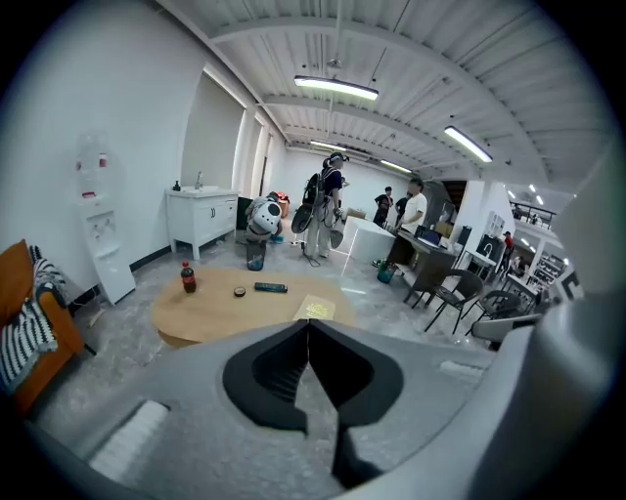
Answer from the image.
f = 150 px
- From where this photo was taken, how far away is the red-capped bottle seen at (x=188, y=278)? Answer in a sentence.
- Measured from the camera, the red-capped bottle seen at (x=188, y=278) is 56cm away.
- Distance between the spot at (x=271, y=133) and the oval wooden coffee table seen at (x=210, y=312) please
Answer in a sentence.
- As the crow flies, the spot at (x=271, y=133) to the oval wooden coffee table seen at (x=210, y=312) is 494cm.
- Is the oval wooden coffee table seen at (x=210, y=312) nearer the camera than the spot at (x=181, y=164) is? Reply YES or NO.
- YES.
- From where this photo was taken, how far away is the spot at (x=399, y=147)? Answer in a sentence.
- Looking through the camera, the spot at (x=399, y=147) is about 343cm away.
- Estimate how far the spot at (x=399, y=147) lies from the red-capped bottle seen at (x=188, y=278) in the physical scene. Answer in a sentence.
- The real-world distance between the red-capped bottle seen at (x=188, y=278) and the spot at (x=399, y=147) is approximately 528cm.
- I'm trying to tell which is farther from the camera, the spot at (x=271, y=133) or the spot at (x=284, y=252). Answer in a sentence.
- Checking the spot at (x=271, y=133) against the spot at (x=284, y=252), the farther from the camera turns out to be the spot at (x=271, y=133).
